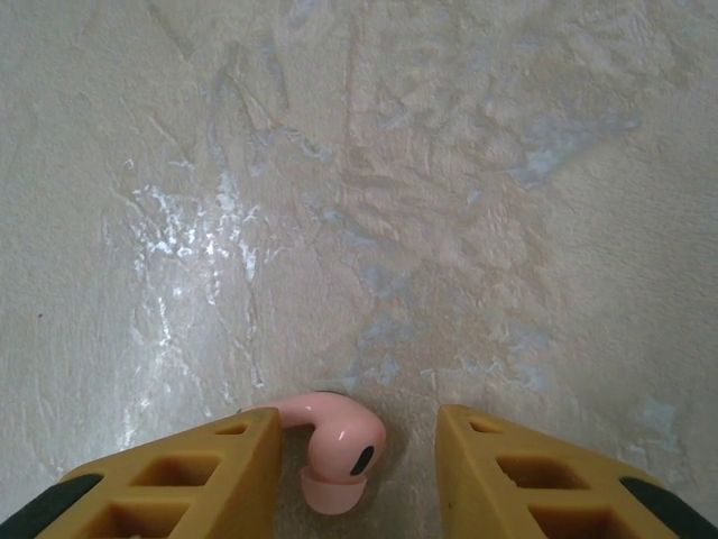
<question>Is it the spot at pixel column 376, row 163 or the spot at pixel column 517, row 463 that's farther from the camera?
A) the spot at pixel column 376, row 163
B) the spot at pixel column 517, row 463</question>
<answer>A</answer>
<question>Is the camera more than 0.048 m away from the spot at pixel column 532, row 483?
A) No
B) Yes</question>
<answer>B</answer>
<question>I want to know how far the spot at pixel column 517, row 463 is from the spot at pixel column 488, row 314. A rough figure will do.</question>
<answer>0.04 m.</answer>
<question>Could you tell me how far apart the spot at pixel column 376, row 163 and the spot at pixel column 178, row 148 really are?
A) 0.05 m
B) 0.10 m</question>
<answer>A</answer>
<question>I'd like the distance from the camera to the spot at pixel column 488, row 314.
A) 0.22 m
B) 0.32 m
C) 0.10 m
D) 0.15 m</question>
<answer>C</answer>
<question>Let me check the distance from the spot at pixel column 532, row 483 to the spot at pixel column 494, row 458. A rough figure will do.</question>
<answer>0.01 m.</answer>
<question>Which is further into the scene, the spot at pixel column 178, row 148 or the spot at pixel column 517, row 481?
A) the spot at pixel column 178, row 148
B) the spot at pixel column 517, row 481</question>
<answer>A</answer>
